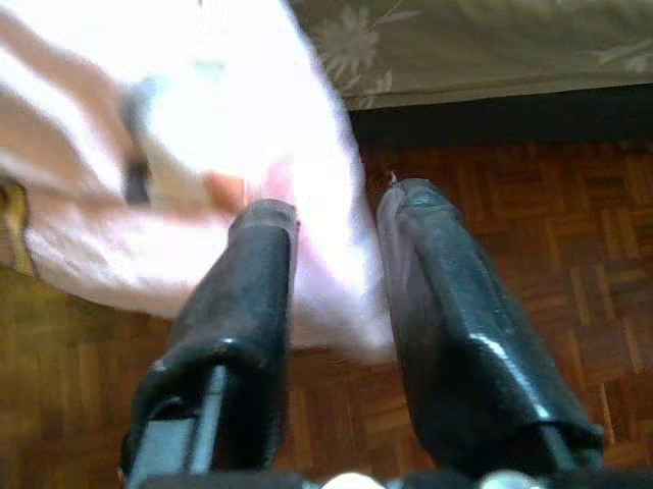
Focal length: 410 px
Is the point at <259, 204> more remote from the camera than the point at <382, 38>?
No.

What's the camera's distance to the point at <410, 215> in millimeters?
About 77 millimeters.

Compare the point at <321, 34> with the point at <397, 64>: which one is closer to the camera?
The point at <321, 34>.

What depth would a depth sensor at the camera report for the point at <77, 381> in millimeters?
About 758 millimeters.

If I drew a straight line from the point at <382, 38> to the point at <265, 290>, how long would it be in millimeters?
About 510 millimeters.

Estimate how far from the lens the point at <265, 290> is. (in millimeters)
About 62 millimeters.

